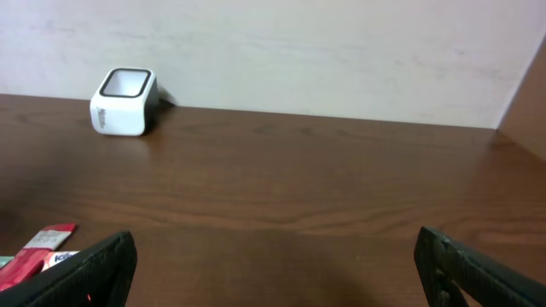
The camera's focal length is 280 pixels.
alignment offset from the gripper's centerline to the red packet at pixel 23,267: 0.223 m left, 0.125 m down
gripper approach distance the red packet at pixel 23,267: 0.108 m
